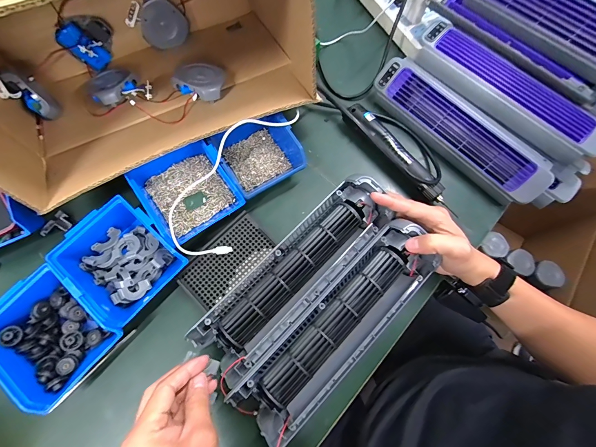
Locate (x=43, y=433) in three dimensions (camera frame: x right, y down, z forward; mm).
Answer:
(-328, 271, 383)

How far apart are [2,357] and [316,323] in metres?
0.377

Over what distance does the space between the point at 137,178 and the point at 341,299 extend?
0.337m

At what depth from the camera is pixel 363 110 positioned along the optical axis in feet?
1.592

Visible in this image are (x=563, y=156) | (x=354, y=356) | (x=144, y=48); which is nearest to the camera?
(x=354, y=356)

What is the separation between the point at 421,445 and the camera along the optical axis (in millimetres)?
311

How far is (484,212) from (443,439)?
1.084 ft

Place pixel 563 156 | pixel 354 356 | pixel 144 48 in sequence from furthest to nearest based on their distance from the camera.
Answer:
pixel 144 48, pixel 563 156, pixel 354 356

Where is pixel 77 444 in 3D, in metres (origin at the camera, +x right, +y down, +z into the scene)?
(-0.286, 0.287, 0.385)

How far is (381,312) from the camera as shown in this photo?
43.4cm

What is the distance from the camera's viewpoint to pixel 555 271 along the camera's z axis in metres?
0.858

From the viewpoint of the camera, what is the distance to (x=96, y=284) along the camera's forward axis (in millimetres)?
406

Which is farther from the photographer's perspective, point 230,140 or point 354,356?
point 230,140

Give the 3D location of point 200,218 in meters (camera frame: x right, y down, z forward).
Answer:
(-0.143, -0.007, 0.437)

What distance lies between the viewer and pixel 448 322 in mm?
575

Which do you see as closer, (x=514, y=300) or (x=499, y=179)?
(x=514, y=300)

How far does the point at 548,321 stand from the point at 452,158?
262 mm

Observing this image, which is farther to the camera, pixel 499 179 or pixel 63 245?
pixel 499 179

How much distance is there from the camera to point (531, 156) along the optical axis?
0.434m

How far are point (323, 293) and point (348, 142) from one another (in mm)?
266

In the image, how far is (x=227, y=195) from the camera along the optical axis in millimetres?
445

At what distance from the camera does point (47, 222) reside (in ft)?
1.475

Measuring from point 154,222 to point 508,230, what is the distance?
4.622ft
